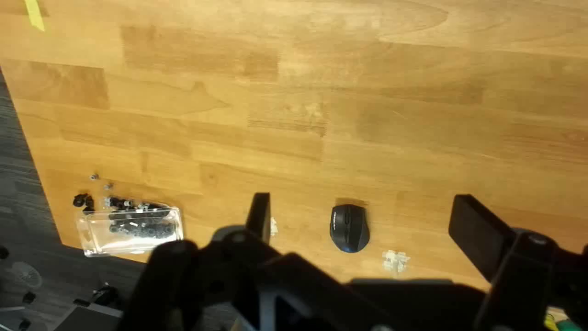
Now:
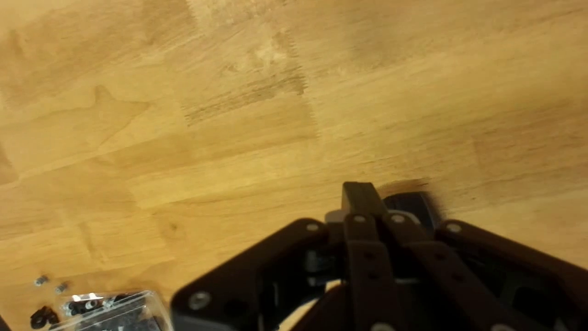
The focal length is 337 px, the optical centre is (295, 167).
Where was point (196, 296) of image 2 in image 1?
on the gripper
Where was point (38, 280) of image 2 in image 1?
[93, 176]
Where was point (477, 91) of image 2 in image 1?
[408, 171]
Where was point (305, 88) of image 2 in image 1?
[324, 135]
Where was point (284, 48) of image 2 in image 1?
[322, 111]
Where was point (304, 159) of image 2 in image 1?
[309, 169]
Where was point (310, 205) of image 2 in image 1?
[300, 194]
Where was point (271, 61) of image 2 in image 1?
[312, 114]
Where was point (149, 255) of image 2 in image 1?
[185, 187]
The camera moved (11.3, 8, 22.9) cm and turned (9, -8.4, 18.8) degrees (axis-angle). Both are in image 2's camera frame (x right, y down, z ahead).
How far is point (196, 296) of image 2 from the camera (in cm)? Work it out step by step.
Same point in image 1: it moves with the camera, so can't triangulate
Depth by eye ≈ 8.7 cm
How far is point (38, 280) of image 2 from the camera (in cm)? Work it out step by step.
Same point in image 1: (93, 176)
Lens distortion: small
Without the rotation = (93, 176) rotated by (-9, 8.4, -18.8) degrees = (171, 281)
Disparity in x = 171 − 38 = 133 px
Pixels from centre = 171 − 295 = -124 px
Depth = (focal length × move right − pixels from centre × move ahead) / disparity = (337 × 11.3 − (-124) × 22.9) / 133 = (3808.1 − (-2839.6)) / 133 = 6647.7 / 133 = 50.0 cm
